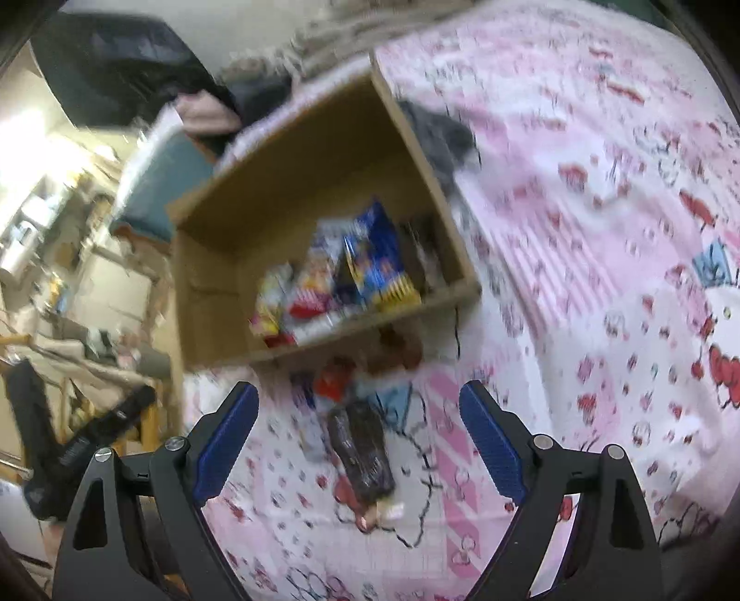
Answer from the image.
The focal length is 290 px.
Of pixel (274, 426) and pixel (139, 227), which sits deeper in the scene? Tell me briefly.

Pixel (139, 227).

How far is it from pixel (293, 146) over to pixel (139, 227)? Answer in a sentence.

The distance is about 49.1 cm.

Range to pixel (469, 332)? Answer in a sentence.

Its depth is about 21.7 cm.

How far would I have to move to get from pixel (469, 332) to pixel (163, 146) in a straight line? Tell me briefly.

Around 92.1 cm, point to point.

